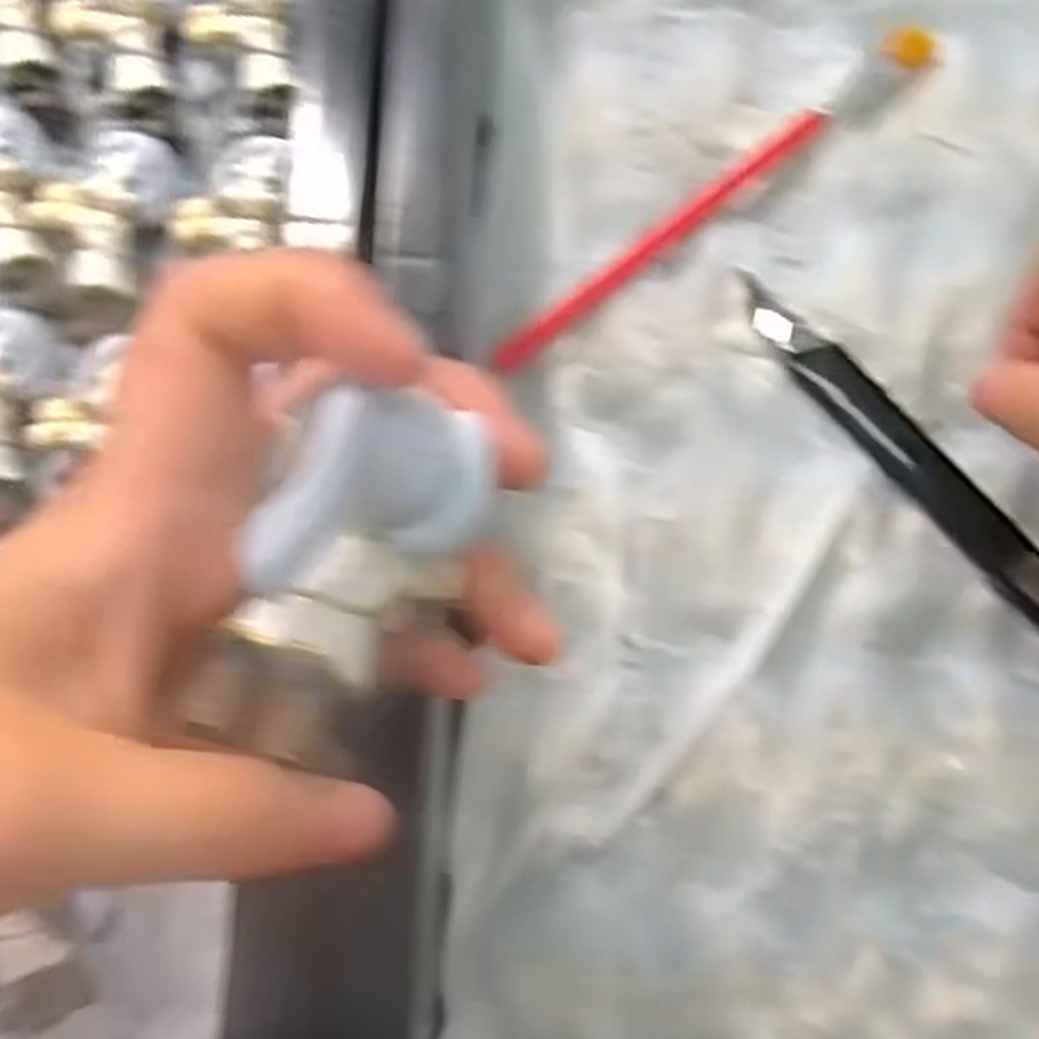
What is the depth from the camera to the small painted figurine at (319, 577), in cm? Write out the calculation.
Edge pixels: (431, 396), (250, 756)
Actual span parallel to the image plane ≈ 6.0 cm
Span in pixels = √((431 - 250)² + (756 - 396)²) = 403 px
Focal length ≈ 1090 px
Distance from the camera = focal length · actual span / span in pixels = 1090 · 6.0 / 403 = 16.2 cm
